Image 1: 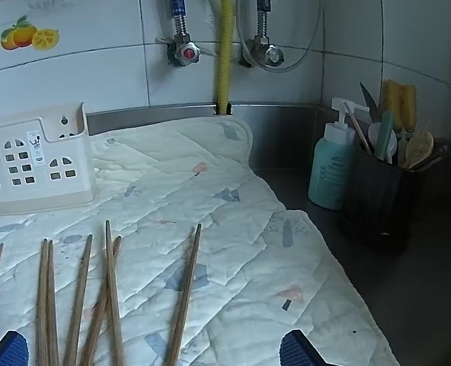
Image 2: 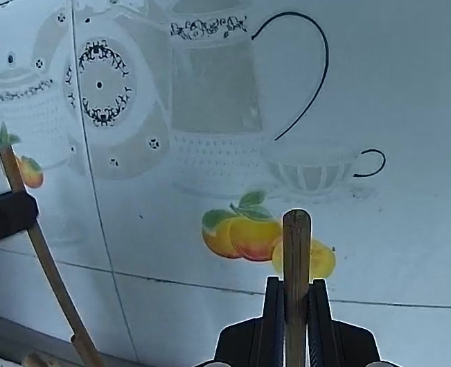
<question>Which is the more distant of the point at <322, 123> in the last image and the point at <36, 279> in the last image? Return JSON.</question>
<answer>{"value": "point at <36, 279> in the last image"}</answer>
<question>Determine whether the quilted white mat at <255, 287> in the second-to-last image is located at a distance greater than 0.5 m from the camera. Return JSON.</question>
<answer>{"value": false}</answer>
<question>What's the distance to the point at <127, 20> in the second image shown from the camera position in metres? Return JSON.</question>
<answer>{"value_m": 0.288}</answer>
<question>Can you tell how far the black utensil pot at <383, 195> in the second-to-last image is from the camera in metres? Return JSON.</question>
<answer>{"value_m": 0.357}</answer>
